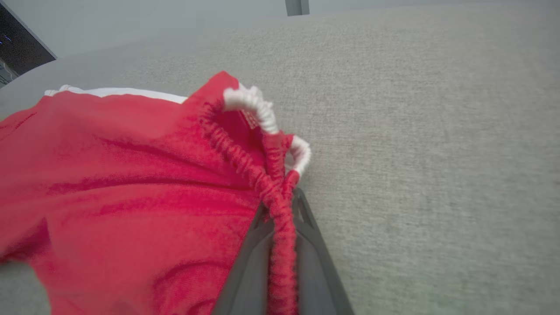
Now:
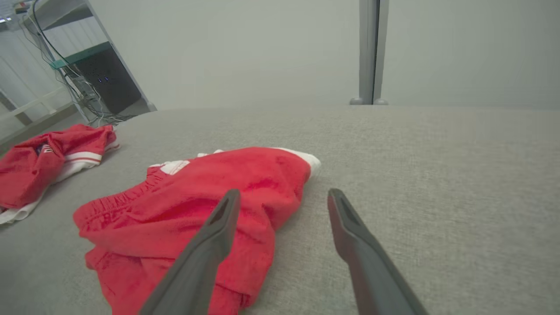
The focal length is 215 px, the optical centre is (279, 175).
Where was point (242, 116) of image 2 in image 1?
[132, 47]
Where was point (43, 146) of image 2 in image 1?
out of view
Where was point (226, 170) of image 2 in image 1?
moved
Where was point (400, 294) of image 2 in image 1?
on the gripper
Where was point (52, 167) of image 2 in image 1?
out of view
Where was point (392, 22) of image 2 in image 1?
out of view
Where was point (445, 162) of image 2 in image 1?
[323, 59]
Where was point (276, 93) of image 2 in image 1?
[199, 27]
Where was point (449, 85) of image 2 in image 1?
out of view
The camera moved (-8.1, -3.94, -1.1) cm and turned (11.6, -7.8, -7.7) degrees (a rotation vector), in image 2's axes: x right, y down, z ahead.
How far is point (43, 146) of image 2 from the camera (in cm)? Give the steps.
Same point in image 1: out of view, so can't triangulate
Depth by eye ≈ 32.2 cm
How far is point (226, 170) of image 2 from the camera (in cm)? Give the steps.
Same point in image 1: it moved, so can't triangulate
Depth by eye ≈ 16.6 cm
